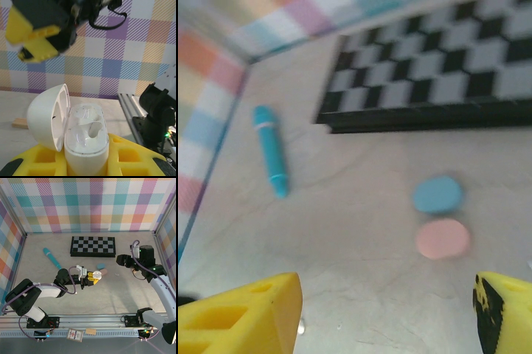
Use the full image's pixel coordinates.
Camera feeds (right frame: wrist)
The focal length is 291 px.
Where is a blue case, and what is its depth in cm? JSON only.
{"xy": [437, 195], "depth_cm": 33.8}
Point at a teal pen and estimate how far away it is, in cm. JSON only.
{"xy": [270, 151], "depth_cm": 55.9}
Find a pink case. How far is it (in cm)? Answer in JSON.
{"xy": [443, 237], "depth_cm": 31.8}
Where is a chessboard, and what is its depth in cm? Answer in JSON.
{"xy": [444, 74], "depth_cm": 37.0}
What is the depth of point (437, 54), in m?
0.387
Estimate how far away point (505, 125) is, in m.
0.341
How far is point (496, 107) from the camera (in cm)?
31.6
